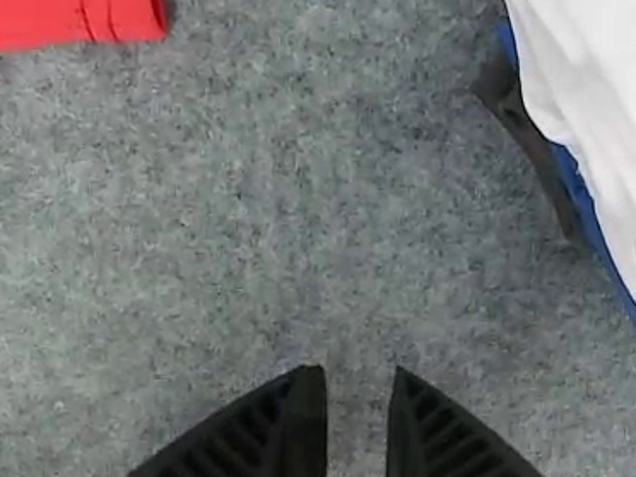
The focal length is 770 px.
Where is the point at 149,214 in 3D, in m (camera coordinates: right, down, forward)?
(-0.050, -0.007, 0.235)

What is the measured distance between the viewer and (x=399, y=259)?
0.780 feet

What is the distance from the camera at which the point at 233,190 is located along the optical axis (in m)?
0.233

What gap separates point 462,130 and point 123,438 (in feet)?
0.471

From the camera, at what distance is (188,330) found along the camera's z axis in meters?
0.243

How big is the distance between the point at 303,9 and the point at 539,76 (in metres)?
0.070

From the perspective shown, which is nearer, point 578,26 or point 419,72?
point 578,26

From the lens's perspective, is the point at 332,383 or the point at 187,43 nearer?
the point at 187,43

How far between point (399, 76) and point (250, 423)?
13.3 centimetres

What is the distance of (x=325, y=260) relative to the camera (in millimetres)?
238

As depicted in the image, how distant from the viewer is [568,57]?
181mm

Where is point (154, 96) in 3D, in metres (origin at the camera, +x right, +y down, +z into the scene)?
(-0.047, -0.041, 0.227)

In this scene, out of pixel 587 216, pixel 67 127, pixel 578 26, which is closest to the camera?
pixel 578 26

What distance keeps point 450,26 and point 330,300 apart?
0.089 meters

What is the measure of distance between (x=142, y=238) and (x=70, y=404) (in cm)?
5.9

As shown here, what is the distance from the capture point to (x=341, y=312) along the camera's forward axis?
242mm

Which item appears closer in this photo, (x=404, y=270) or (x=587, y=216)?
(x=587, y=216)

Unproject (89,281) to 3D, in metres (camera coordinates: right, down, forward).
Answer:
(-0.069, 0.013, 0.240)

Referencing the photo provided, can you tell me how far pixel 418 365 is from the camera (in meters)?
0.246

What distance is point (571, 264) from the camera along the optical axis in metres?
0.238

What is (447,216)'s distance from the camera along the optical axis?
0.769 feet

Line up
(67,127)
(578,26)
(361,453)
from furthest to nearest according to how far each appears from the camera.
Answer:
(361,453)
(67,127)
(578,26)

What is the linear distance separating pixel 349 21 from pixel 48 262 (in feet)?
0.375
